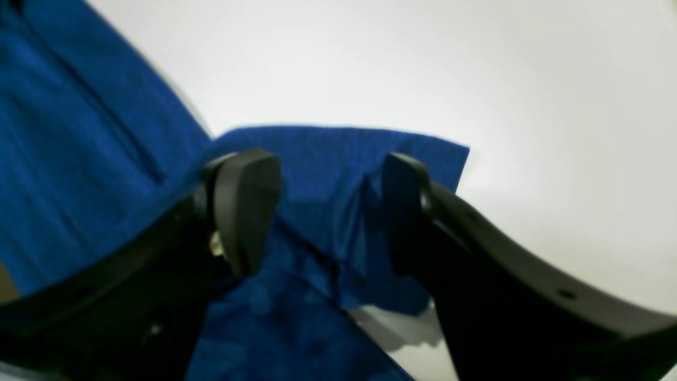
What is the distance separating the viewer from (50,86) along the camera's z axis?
191 mm

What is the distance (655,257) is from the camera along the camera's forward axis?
0.146 meters

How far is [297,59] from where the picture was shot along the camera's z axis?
166 millimetres

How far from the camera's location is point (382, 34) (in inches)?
6.30

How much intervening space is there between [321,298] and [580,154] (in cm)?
15.3

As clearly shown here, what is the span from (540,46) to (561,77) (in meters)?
0.020

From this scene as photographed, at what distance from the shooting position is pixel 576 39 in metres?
0.148

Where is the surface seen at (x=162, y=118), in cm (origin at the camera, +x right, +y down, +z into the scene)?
(-11.1, -4.5, 18.2)

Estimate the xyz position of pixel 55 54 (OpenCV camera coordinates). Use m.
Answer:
(-0.191, -0.092, 0.192)

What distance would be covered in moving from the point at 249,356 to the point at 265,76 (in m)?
0.158

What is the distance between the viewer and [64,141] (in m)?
0.188

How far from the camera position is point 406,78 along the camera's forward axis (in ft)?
0.521

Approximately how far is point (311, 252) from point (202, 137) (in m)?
0.100

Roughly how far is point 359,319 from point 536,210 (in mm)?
109

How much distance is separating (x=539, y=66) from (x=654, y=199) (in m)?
0.090

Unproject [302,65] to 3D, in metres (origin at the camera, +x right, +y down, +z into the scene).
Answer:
(-0.021, -0.072, 0.165)

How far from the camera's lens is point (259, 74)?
0.168 m

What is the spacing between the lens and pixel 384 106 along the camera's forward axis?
16.0 cm
